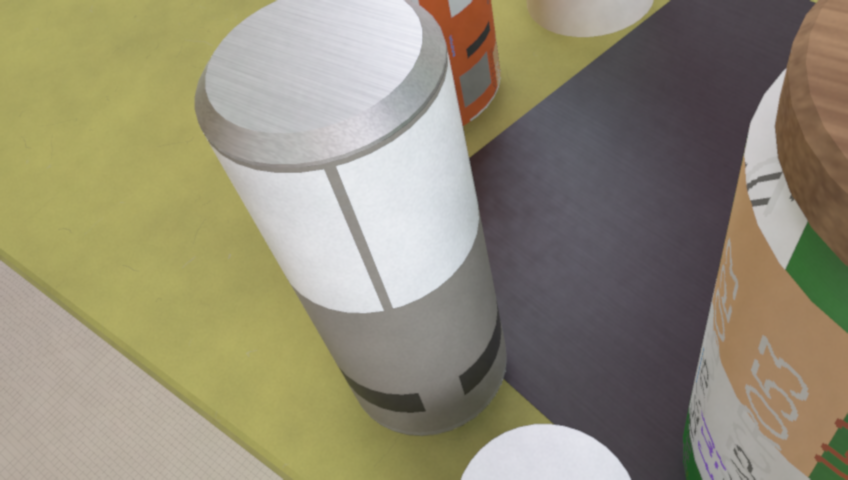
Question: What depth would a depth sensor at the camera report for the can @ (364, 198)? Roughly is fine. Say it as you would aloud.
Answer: one hundred forty-eight millimetres

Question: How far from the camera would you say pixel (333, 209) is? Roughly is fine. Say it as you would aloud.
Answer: one hundred forty-nine millimetres

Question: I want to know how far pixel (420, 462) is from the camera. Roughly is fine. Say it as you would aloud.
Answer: two hundred thirty-six millimetres

